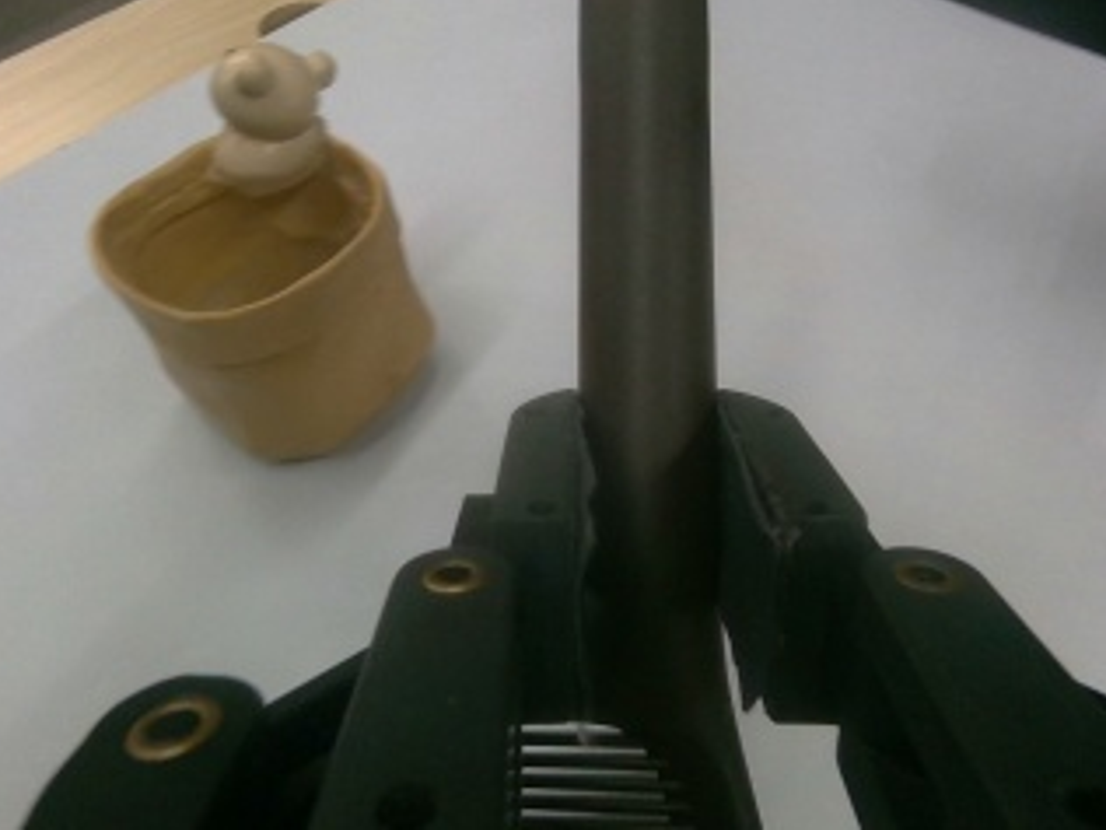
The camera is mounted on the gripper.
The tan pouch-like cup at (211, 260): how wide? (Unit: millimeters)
72 millimeters.
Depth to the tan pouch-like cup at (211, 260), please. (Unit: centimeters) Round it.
24 centimeters.
